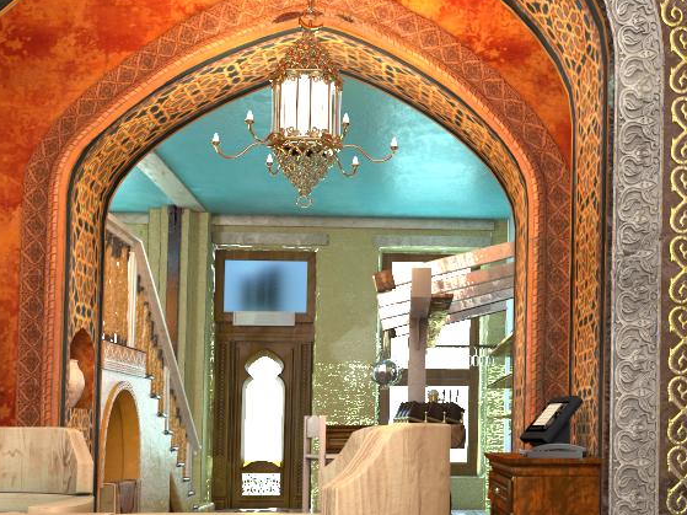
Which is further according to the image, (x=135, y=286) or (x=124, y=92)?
(x=135, y=286)

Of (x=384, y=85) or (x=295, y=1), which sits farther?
(x=384, y=85)

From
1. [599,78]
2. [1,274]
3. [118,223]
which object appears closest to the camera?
[599,78]

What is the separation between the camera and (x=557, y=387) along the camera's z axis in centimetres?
803

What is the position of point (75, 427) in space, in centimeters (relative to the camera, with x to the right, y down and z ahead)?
(-211, 138, 867)

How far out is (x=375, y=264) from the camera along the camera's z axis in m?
16.2

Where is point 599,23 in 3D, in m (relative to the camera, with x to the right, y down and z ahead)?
(1.25, -1.16, 5.28)

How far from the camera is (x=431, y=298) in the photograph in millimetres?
9141

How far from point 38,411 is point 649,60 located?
5340 mm

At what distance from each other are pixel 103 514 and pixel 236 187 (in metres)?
12.7

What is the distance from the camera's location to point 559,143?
27.5 feet

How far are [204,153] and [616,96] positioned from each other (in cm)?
843

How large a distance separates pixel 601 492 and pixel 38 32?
5966 millimetres

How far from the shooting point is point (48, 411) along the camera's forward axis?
817 centimetres

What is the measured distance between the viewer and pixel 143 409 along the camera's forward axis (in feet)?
35.7

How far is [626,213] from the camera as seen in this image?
16.2ft

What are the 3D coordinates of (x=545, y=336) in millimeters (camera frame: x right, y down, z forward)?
(1578, 609, 8098)

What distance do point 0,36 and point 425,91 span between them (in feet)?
10.8

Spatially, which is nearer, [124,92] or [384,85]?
[124,92]

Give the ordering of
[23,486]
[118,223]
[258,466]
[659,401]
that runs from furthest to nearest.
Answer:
[258,466] > [118,223] > [659,401] > [23,486]

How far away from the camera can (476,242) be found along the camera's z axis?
16.1 m

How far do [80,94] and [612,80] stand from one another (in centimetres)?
482

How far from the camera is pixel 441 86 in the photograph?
8618mm
